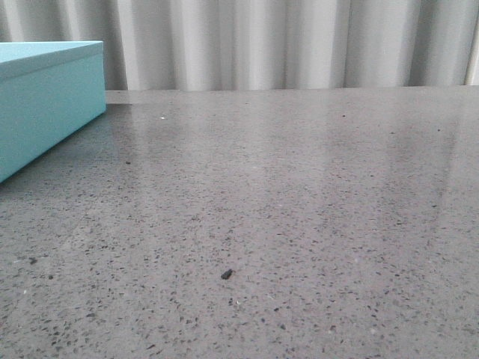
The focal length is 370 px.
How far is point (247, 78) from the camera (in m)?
0.73
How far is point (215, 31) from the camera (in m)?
0.72
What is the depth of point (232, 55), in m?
0.78
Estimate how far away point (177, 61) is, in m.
0.78
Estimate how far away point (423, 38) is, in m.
0.75
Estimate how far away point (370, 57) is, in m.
0.74
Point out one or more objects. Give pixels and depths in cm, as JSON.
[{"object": "grey pleated curtain", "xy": [148, 44], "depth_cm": 71.7}]
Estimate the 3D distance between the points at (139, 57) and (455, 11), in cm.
59.3
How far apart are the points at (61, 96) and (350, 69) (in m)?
0.58
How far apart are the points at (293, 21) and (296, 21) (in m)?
0.009
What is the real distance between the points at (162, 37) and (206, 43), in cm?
10.9
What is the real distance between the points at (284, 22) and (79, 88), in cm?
46.1
